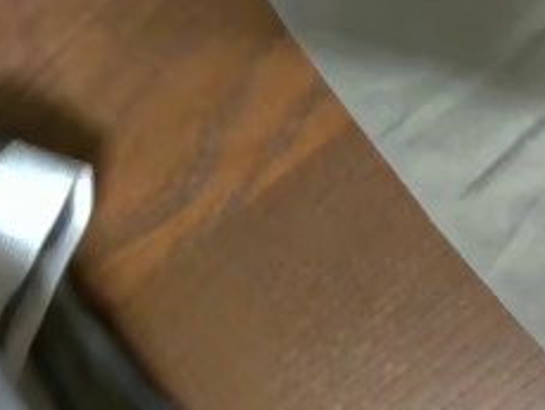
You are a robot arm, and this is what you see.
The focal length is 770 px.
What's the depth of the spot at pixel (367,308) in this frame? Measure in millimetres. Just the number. 245
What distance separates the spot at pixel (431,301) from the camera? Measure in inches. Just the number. 9.4
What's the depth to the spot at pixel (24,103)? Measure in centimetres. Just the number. 29.1
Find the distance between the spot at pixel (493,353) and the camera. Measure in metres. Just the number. 0.231
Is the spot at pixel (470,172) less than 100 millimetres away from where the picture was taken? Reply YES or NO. NO
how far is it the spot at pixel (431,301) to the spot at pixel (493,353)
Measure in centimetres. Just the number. 2.5
